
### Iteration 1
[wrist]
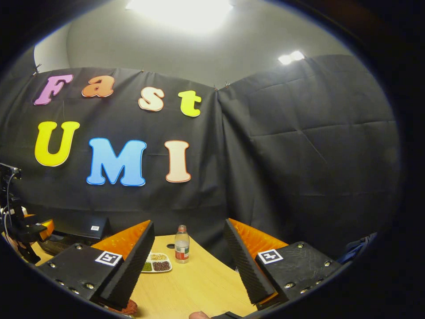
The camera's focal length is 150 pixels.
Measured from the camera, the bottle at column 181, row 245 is 43 cm away.

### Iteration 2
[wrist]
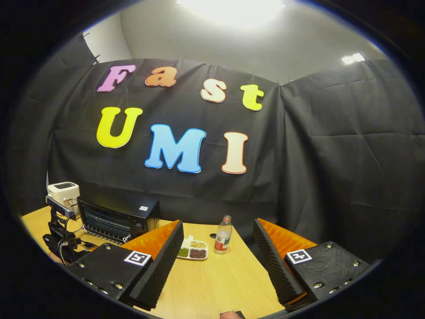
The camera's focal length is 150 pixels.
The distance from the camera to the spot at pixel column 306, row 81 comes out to 78 cm.

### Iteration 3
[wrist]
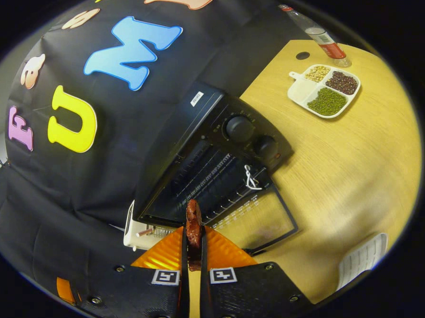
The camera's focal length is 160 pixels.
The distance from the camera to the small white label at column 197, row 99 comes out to 23 cm.

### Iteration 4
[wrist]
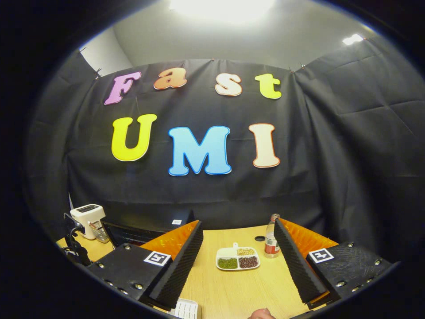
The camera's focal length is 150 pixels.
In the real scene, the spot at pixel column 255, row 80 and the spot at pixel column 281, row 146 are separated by 57 cm, point to point.
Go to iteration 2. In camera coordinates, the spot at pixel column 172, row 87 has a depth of 84 cm.
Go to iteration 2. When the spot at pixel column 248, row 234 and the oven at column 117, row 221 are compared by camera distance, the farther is the spot at pixel column 248, row 234.
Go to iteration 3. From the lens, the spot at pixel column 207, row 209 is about 32 cm away.
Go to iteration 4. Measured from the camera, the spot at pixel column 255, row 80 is 84 cm away.
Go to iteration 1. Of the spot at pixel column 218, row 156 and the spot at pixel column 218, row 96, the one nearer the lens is the spot at pixel column 218, row 156.
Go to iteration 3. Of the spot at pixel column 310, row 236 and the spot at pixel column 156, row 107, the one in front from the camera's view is the spot at pixel column 310, row 236.
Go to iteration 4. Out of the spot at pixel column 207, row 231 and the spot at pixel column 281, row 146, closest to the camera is the spot at pixel column 207, row 231.
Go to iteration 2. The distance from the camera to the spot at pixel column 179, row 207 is 78 cm.
